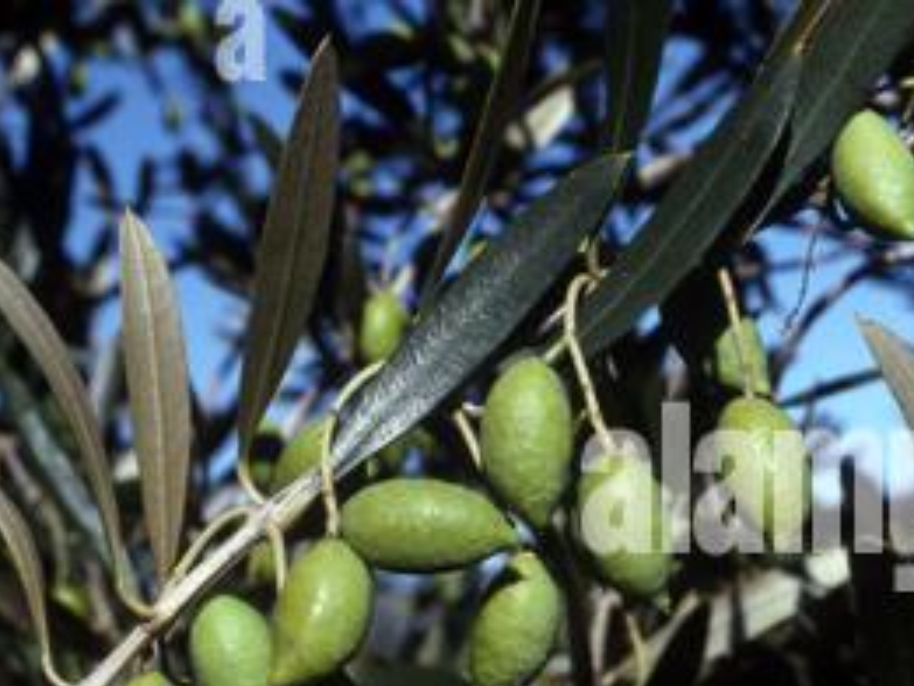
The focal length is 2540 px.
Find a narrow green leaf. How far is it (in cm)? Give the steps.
Position in the image: (292, 243)
Endpoints: (246, 453), (327, 43)
Size in pixels = sqrt((327 - 246)^2 + (453 - 43)^2) = 418 px
True size ≈ 5.4 cm
Distance from the camera = focal length * true size / size in pixels = 2540 * 5.4 / 418 = 32.8 cm
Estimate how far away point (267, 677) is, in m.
0.315
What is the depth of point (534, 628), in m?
0.317
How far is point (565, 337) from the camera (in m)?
0.320
